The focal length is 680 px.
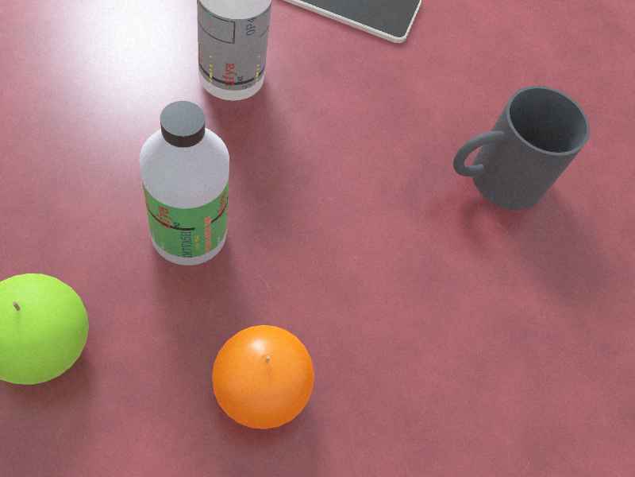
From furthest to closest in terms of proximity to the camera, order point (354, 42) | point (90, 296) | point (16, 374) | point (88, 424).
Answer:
point (354, 42) > point (90, 296) > point (88, 424) > point (16, 374)

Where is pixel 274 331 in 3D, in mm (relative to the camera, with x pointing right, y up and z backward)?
(-32, -69, -503)

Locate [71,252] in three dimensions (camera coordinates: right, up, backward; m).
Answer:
(-0.208, -0.012, -0.577)

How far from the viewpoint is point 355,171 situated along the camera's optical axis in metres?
0.657

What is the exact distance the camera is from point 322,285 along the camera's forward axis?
595 mm

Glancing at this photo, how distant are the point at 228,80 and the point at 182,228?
189 millimetres

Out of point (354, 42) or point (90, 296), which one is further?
point (354, 42)

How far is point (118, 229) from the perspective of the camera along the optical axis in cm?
59.3

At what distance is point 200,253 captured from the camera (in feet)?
1.875

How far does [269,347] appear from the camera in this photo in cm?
48.9

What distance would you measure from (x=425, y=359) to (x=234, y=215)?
0.689 feet

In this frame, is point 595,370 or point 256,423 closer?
point 256,423

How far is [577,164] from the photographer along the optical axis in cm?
69.9

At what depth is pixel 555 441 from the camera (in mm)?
557

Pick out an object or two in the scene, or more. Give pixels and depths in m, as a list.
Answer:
- bottle (186,186): 0.486 m
- mug (517,161): 0.603 m

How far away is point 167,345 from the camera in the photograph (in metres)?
0.550

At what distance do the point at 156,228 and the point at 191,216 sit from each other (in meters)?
0.047

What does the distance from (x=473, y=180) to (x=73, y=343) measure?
39.7 cm
